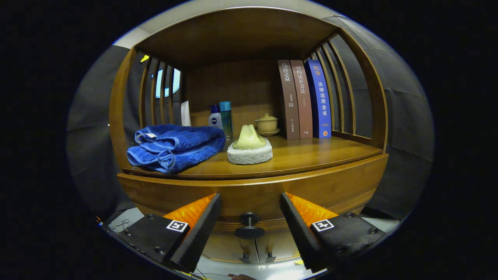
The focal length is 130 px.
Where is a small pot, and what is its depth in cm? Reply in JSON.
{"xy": [267, 123], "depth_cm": 37.6}
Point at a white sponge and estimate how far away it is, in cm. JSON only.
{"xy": [260, 154], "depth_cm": 17.8}
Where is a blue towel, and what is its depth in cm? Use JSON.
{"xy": [177, 146], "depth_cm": 17.0}
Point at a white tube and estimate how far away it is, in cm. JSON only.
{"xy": [184, 107], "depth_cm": 38.3}
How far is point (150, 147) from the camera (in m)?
0.172
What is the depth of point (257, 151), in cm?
17.8
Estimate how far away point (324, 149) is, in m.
0.207
